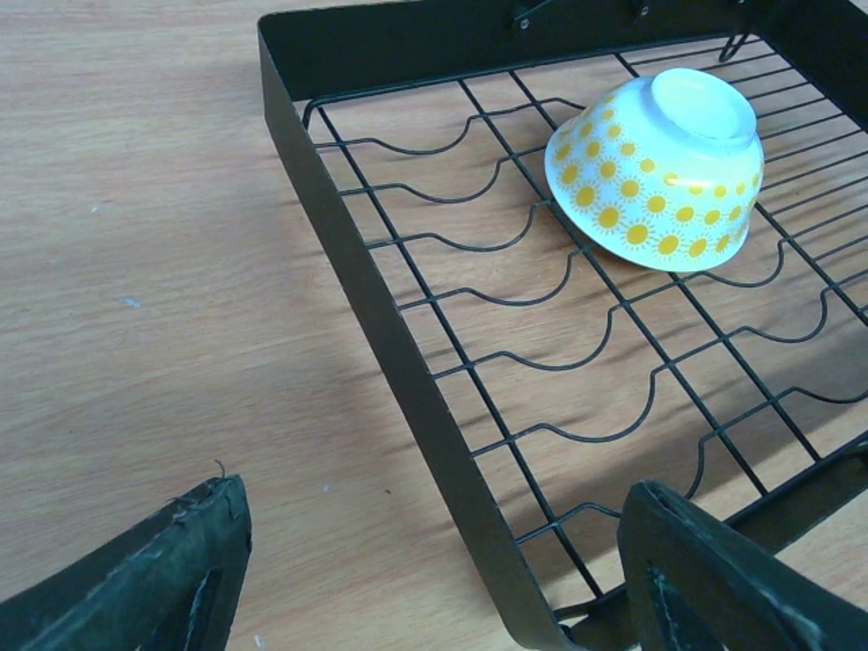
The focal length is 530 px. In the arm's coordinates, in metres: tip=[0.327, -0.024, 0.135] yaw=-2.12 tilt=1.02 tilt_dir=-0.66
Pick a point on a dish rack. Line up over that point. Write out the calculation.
Dish rack: pixel (478, 80)
Where the gripper would land: (376, 584)
Error right in the picture ≈ 0.045 m
Error up in the picture ≈ 0.297 m
Picture right, in the arm's axes = (cos(yaw), sin(yaw)) = (cos(-2.12), sin(-2.12)) = (-0.522, -0.853)
Picture up, in the arm's axes = (-sin(yaw), cos(yaw)) = (0.853, -0.522)
Move = error right × picture right + error up × picture up = 0.045 × (-0.522, -0.853) + 0.297 × (0.853, -0.522) = (0.230, -0.193) m
Goal = tip + move = (0.327, -0.024) + (0.230, -0.193) = (0.557, -0.217) m
Distance to move = √(0.230² + (-0.193)²) = 0.300 m
Lined up to begin with (within 0.02 m)? 0.300 ≥ 0.02, so no
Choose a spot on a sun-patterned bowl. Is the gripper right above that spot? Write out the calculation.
Sun-patterned bowl: pixel (655, 170)
Where the gripper would land: (376, 584)
Error right in the picture ≈ 0.114 m
Error up in the picture ≈ 0.172 m
Picture right, in the arm's axes = (cos(yaw), sin(yaw)) = (cos(-2.12), sin(-2.12)) = (-0.522, -0.853)
Picture up, in the arm's axes = (-sin(yaw), cos(yaw)) = (0.853, -0.522)
Move = error right × picture right + error up × picture up = 0.114 × (-0.522, -0.853) + 0.172 × (0.853, -0.522) = (0.087, -0.187) m
Goal = tip + move = (0.327, -0.024) + (0.087, -0.187) = (0.414, -0.211) m
Distance to move = √(0.087² + (-0.187)²) = 0.206 m
Lined up (within 0.02 m)? 0.206 ≥ 0.02, so no
